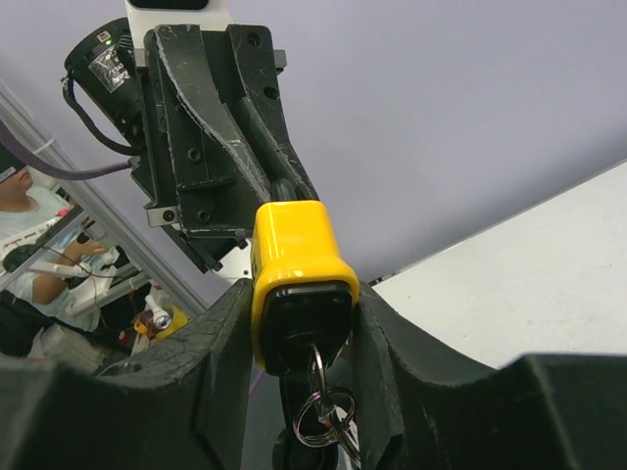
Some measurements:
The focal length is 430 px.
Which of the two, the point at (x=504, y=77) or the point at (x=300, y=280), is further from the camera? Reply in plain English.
For the point at (x=504, y=77) versus the point at (x=300, y=280), the deeper object is the point at (x=504, y=77).
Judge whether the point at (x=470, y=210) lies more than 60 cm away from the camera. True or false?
True.
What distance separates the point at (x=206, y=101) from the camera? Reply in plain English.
The point at (x=206, y=101) appears at a camera distance of 17.7 cm.
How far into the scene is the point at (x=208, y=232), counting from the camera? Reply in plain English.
The camera depth at the point at (x=208, y=232) is 19.5 cm.
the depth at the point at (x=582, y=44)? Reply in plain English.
From the lens, the point at (x=582, y=44) is about 70.4 cm away.
